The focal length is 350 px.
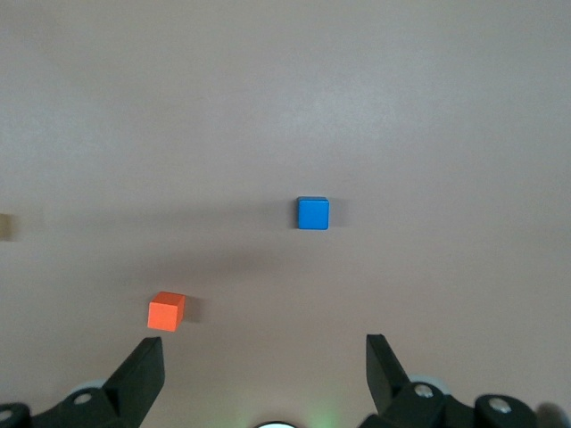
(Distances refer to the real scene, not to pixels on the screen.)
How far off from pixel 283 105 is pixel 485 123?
0.350 m

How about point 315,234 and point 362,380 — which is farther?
point 362,380

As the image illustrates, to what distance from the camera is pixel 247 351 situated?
66.8 cm

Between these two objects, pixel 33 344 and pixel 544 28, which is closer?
pixel 544 28

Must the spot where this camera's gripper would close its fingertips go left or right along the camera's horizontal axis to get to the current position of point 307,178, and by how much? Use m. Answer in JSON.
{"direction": "right", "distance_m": 0.045}

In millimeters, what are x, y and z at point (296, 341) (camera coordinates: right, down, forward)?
(17, 244, 664)

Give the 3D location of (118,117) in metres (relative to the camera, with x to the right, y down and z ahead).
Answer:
(-0.291, -0.169, 0.589)

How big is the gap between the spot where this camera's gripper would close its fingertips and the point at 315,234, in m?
0.467

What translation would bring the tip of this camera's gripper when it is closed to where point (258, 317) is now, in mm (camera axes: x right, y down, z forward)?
(-45, 135, 492)

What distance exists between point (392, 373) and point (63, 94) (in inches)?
26.59

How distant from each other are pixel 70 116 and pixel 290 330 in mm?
549

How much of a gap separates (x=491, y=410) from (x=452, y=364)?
68.2 centimetres

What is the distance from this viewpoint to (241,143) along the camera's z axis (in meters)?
0.598

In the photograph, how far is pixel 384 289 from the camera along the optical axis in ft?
2.116

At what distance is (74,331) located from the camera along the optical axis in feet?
2.165

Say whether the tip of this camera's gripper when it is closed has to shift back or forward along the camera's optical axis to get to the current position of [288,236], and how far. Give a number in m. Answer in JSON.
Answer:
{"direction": "forward", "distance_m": 0.463}

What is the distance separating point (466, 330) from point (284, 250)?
1.264 ft

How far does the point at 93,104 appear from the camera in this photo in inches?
23.04

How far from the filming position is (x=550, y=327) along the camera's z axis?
2.159 feet

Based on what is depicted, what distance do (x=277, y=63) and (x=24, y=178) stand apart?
1.602ft

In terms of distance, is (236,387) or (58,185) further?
(236,387)

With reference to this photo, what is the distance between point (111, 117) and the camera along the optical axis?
0.589 meters

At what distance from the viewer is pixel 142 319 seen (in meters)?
0.656

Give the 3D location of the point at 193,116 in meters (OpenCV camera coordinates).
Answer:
(-0.162, -0.170, 0.590)

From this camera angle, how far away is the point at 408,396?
0.342 feet
